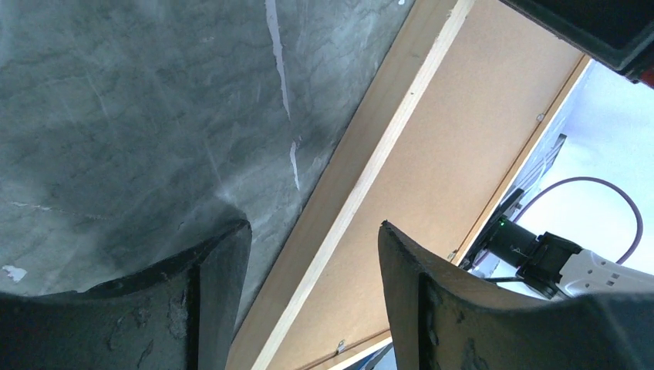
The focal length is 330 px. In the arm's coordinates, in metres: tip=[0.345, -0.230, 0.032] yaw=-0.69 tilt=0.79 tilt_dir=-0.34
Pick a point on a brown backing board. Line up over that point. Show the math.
Brown backing board: at (507, 65)
Spot straight below the gripper: (282, 202)
Offset right in the image ≈ 0.229 m
Offset up in the image ≈ 0.021 m
Image right, in the arm's axes = (cos(yaw), sin(yaw)) = (cos(-0.69), sin(-0.69)) = (0.771, -0.637)
Image up, in the arm's axes = (-sin(yaw), cos(yaw)) = (0.637, 0.771)
Move = offset right * image right + offset up * image up = 0.229 * (0.771, -0.637) + 0.021 * (0.637, 0.771) = (0.190, -0.130) m
Goal = tip + move = (0.345, -0.230) + (0.190, -0.130) = (0.535, -0.360) m
Distance to move = sqrt(0.190^2 + (-0.130)^2) = 0.230 m
Lined up before moving (within 0.02 m)? 0.230 >= 0.02, so no
